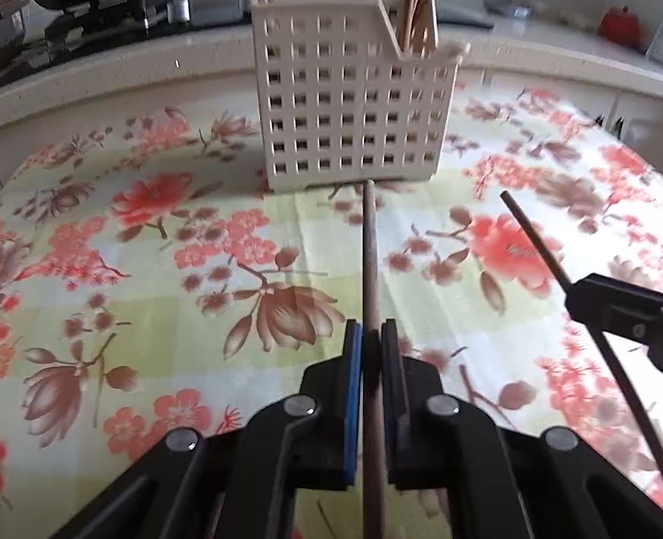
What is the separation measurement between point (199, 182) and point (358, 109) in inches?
6.00

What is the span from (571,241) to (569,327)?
90 millimetres

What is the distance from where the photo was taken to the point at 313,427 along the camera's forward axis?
3.21 inches

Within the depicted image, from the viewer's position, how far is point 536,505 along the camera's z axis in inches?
2.38

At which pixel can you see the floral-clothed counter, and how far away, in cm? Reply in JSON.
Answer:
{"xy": [126, 265], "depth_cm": 24.2}

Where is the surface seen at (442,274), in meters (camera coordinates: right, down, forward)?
(0.070, 0.004, 0.233)

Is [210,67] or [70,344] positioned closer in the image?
[70,344]

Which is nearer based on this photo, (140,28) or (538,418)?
(538,418)

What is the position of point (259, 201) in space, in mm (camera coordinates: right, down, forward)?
(-57, -52, 291)

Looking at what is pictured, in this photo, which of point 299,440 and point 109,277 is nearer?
point 299,440

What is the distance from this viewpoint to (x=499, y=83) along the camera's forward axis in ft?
1.474

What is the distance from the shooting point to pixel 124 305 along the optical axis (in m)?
0.218

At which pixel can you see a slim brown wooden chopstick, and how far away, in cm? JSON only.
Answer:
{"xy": [372, 265], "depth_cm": 17.2}

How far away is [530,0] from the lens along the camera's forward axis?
0.746 m

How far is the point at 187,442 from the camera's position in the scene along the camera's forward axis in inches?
2.87

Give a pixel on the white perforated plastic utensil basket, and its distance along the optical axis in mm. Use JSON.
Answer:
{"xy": [349, 104], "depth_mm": 250}

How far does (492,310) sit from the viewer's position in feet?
0.694

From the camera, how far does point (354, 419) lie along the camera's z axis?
8.3 cm

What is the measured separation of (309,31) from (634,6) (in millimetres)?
1262

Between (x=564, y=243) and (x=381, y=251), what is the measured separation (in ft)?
0.471
